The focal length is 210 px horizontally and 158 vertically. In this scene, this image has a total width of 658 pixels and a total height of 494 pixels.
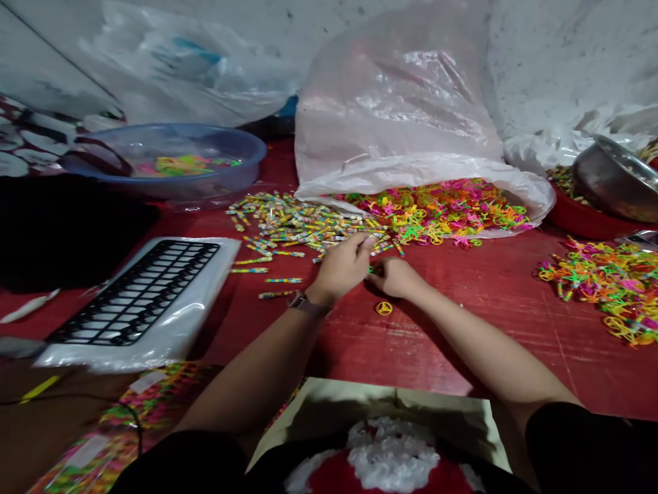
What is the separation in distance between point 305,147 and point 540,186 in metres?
0.622

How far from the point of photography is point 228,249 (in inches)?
20.48

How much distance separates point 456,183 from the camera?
409 millimetres

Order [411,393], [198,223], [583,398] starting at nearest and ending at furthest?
[583,398], [411,393], [198,223]

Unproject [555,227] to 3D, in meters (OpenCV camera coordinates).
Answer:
(0.682, -0.081, 0.476)

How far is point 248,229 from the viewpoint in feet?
1.928

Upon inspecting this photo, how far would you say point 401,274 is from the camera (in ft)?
1.105

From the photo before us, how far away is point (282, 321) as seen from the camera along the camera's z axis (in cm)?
31.5

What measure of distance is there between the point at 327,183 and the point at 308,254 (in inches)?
7.89

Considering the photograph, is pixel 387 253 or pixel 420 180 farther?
pixel 387 253

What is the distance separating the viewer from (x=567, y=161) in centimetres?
49.4

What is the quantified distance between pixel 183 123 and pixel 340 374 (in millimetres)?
897

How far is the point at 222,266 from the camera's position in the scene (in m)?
0.495

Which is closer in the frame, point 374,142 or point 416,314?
point 416,314

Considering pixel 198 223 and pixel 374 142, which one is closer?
pixel 374 142

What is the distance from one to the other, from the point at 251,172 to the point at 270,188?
0.067 meters

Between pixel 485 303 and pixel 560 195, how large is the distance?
0.437m

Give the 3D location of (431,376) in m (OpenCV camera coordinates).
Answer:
(0.154, 0.266, 0.300)

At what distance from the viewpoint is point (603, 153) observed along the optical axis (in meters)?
0.290

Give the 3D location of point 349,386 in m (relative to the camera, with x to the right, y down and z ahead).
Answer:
(0.039, 0.333, 0.401)

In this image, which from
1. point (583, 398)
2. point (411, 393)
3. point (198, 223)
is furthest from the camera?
point (198, 223)

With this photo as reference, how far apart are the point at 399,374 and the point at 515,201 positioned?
66.0 centimetres

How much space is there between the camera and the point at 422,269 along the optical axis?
437 mm
